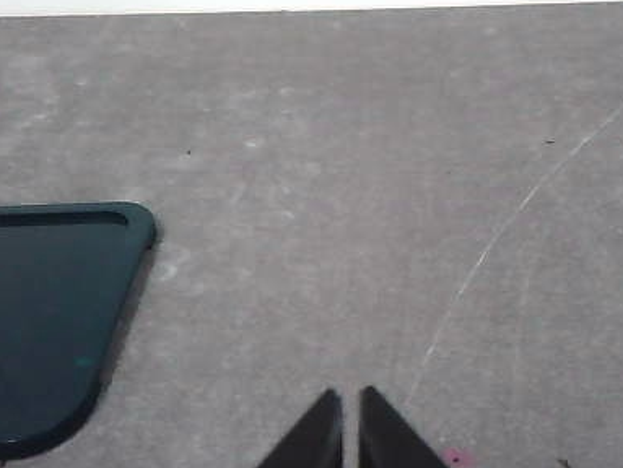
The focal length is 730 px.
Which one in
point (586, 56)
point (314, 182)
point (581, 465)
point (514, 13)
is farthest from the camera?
point (514, 13)

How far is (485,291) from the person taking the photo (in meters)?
0.33

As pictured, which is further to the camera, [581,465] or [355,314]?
[355,314]

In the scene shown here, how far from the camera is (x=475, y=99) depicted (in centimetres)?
50.4

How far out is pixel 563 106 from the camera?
0.49 metres

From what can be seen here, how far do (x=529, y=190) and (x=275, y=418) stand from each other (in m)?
0.21

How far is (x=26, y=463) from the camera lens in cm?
26.0

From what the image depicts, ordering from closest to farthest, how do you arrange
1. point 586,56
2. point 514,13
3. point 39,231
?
point 39,231 → point 586,56 → point 514,13

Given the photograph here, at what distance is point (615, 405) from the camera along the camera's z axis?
26.9 centimetres

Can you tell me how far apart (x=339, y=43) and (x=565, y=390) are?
1.330ft

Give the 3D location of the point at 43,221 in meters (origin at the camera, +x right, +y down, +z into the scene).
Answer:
(-0.138, -0.006, 0.387)

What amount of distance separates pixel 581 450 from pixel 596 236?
14.0cm

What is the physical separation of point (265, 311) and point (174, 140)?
7.21 inches

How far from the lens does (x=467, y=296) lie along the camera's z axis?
0.33 metres

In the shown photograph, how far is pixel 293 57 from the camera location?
0.58 m

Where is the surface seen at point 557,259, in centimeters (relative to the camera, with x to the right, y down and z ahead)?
(11.8, 1.2, 34.6)

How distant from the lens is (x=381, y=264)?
1.144 ft

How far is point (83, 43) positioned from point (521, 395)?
0.49 metres

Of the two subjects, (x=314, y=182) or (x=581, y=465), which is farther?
(x=314, y=182)

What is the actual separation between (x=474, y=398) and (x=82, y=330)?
164mm

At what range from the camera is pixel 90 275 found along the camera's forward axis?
0.35 metres

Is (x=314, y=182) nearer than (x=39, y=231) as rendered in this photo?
No

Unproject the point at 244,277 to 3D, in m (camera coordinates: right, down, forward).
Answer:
(-0.031, 0.020, 0.345)
